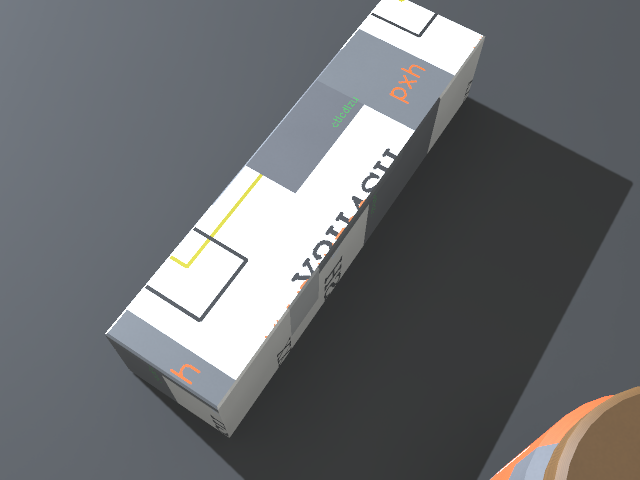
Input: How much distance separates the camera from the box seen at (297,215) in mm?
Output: 269 mm
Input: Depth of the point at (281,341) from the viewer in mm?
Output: 266 mm
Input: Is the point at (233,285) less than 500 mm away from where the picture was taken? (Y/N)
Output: Y
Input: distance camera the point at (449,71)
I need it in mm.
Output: 301 mm
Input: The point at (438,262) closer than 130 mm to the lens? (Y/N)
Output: N
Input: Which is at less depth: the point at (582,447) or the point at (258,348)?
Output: The point at (582,447)
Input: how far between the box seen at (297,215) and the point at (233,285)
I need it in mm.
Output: 35 mm
